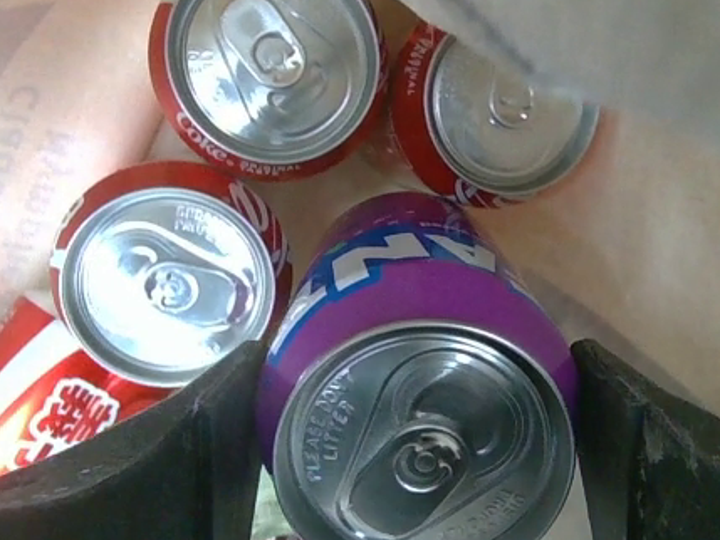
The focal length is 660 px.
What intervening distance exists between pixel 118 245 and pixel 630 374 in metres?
0.130

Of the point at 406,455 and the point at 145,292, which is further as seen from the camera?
the point at 145,292

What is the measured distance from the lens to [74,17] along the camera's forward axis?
0.865 ft

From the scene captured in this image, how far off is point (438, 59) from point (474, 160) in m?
0.030

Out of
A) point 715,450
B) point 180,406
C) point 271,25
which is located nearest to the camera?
point 715,450

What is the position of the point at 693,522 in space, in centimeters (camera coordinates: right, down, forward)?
(3.9, 2.9, 7.2)

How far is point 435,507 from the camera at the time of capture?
119 millimetres

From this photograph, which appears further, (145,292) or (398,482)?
(145,292)

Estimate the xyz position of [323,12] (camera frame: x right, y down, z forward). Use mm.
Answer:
(-9, -66, 171)

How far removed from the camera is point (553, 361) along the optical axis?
0.379 feet

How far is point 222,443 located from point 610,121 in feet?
0.544

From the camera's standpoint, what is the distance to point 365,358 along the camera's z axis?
0.370 feet

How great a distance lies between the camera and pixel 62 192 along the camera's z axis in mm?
269

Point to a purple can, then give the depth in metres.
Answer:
[425, 485], 0.118 metres

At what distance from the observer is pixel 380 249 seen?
13.7 cm

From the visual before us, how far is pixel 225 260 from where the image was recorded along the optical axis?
0.181 meters

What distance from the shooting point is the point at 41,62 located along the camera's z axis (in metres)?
0.265

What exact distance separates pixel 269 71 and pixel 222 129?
0.020 meters
